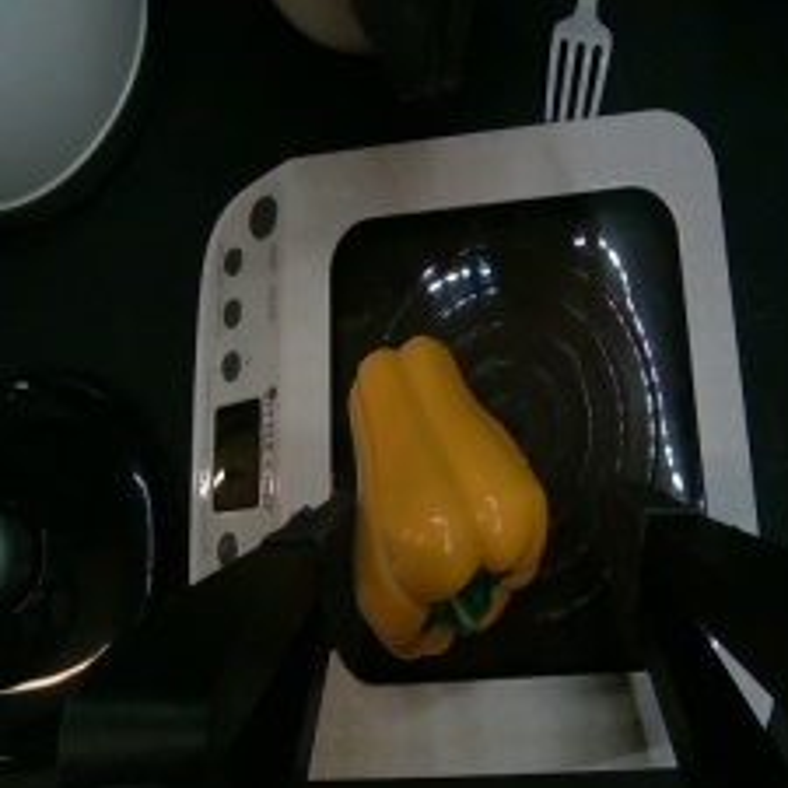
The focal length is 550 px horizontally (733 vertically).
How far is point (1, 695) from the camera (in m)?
0.191
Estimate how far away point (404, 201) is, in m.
0.187
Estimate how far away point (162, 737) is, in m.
0.070
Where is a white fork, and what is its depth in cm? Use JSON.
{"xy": [579, 43], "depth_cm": 22.1}
